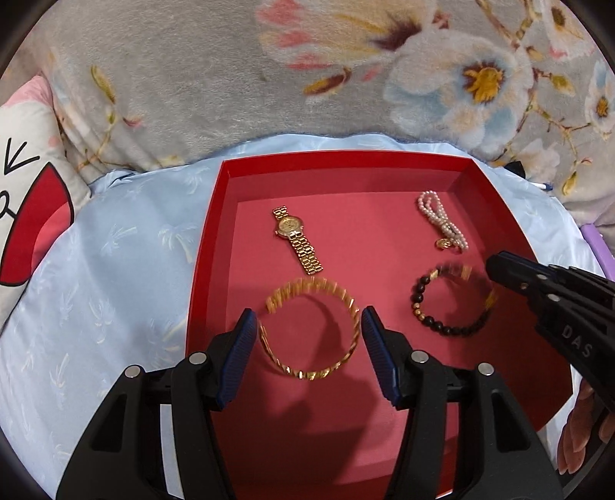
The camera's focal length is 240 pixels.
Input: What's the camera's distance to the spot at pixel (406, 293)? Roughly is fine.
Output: 16cm
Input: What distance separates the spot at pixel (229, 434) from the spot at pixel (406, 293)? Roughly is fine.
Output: 15cm
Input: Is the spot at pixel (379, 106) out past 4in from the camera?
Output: yes
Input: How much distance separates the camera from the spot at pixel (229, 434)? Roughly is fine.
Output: 11cm
